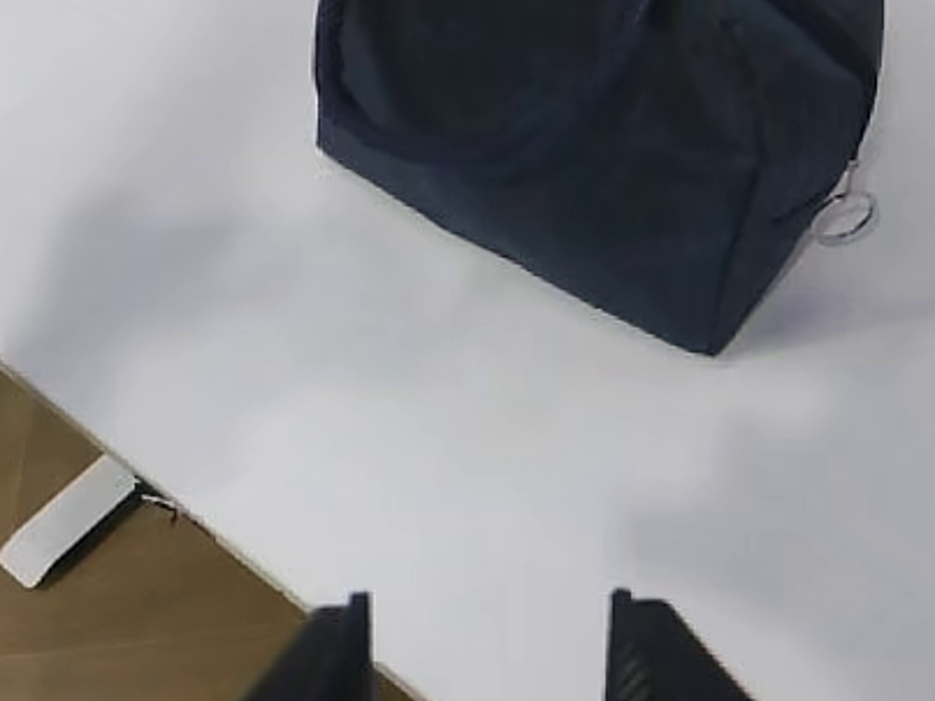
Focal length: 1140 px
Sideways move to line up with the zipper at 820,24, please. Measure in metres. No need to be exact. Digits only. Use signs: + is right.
+0.13
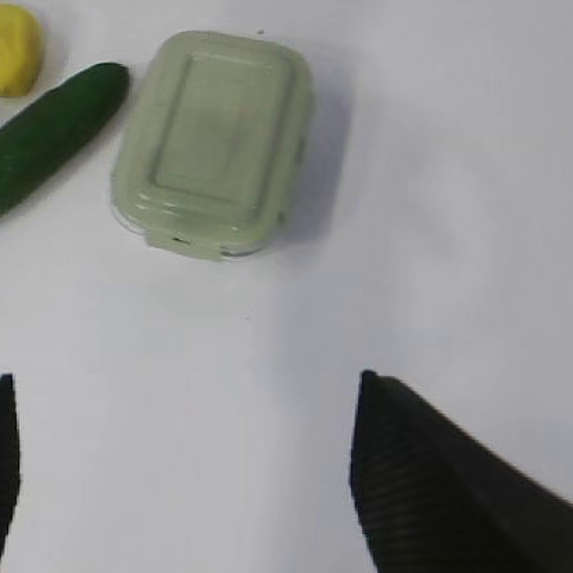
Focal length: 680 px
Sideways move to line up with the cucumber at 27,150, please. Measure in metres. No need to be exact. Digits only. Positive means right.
-0.09
